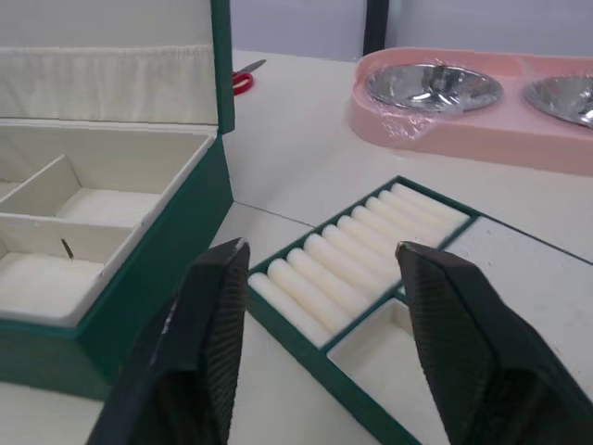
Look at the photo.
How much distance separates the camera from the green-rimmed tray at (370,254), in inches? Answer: 8.5in or so.
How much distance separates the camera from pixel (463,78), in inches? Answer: 16.4in or so.
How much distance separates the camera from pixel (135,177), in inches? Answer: 11.1in or so.
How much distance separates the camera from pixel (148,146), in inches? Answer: 10.3in or so.
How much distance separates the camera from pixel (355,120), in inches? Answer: 15.1in or so.
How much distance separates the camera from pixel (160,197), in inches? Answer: 7.5in or so.
